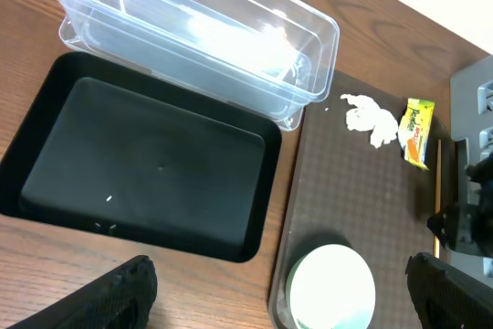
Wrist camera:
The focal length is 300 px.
Prompt: what's the forward distance to the white tissue at 367,117 from the fingertips along the approach axis
Give it in inches. A rough figure will do. Number only.
Response: 16

Prompt: Checking alignment with the white tissue at 367,117: does the arm go left or right?
Response: right

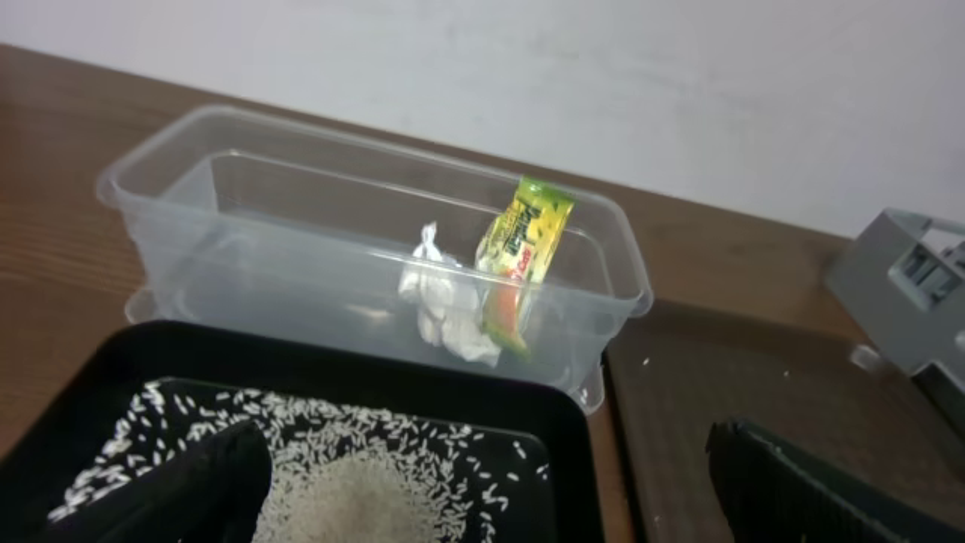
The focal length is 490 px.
Prompt: what's the forward distance to the yellow-green snack wrapper at 520,240 from the fingertips along the approach axis
Give it in inches. A rough figure will do. Number only.
Response: 11

Prompt: Checking alignment with the white tissue at 447,299: does the arm go left or right?
Response: left

